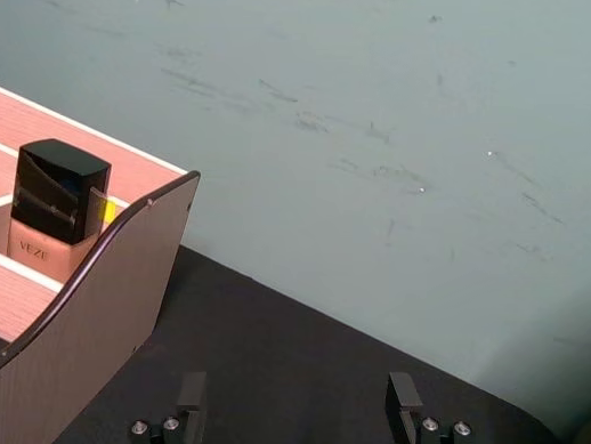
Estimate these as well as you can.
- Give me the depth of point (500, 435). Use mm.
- 390 mm
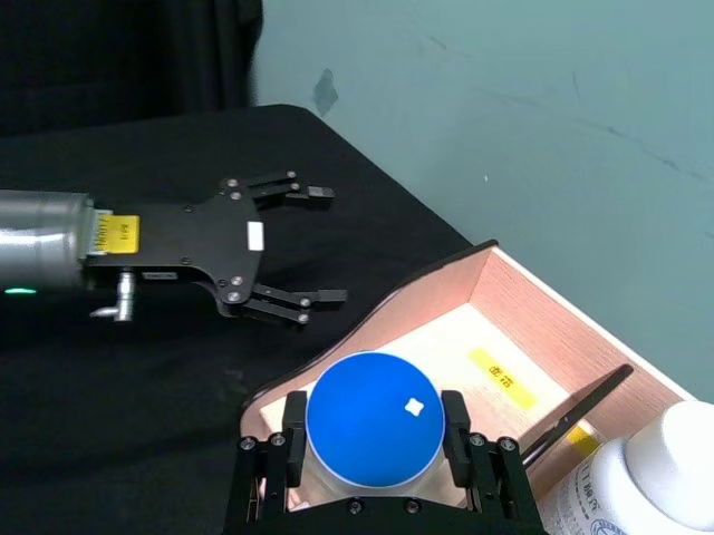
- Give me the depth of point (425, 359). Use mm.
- 285 mm
